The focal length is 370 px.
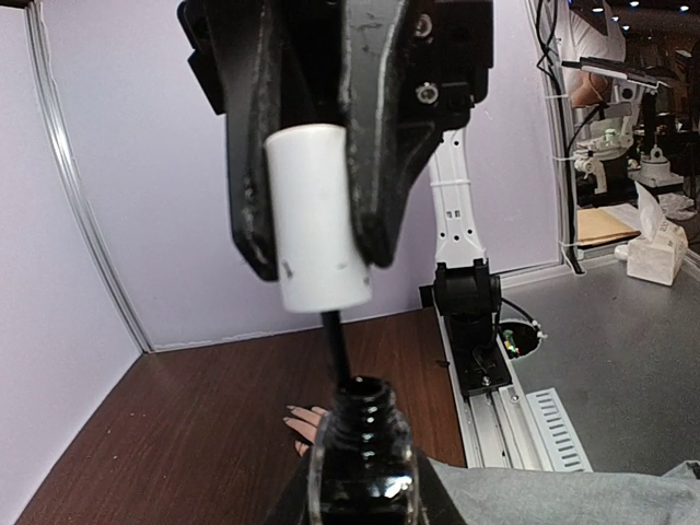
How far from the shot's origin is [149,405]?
1.938ft

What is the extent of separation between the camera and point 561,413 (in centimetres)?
36.9

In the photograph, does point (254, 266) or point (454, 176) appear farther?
point (454, 176)

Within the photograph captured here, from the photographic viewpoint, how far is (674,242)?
48.3 centimetres

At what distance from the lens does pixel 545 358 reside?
0.464m

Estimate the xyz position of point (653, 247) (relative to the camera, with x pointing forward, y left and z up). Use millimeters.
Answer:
(499, -511, 46)

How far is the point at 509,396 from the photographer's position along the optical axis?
1.383 ft

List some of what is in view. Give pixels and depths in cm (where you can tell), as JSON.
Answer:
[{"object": "polish bottle", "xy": [361, 454], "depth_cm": 6.3}, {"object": "white cap", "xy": [317, 208], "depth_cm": 5.7}, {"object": "brush stem", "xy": [337, 345]}]

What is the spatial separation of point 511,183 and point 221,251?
0.584 m

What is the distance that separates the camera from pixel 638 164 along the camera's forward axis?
940 millimetres

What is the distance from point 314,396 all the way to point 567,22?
30.25 inches

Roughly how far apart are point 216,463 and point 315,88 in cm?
49.6

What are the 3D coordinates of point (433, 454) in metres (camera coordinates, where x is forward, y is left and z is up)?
(0.378, -0.084, -0.205)

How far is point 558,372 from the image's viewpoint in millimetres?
431

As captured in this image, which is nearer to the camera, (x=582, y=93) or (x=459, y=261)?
(x=459, y=261)

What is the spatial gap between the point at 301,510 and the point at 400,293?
676 mm

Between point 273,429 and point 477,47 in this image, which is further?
point 273,429

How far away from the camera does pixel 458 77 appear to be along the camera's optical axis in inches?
4.22
